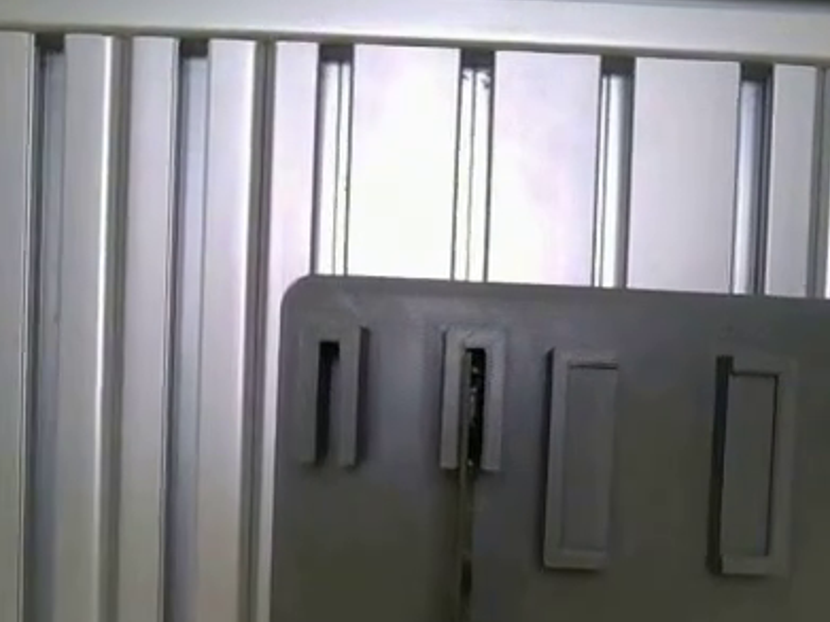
Question: A vertical line starts at the photo's centre and slides sideways. To reach a side edge without ever crossing the grey holder block at <756, 387>, which way should it slide, left or right?
Answer: left

Question: If something struck the grey holder plate at <684, 531> on its right as seen in the photo, would the grey holder plate at <684, 531> move toward the edge or the middle of the frame?
Answer: the middle

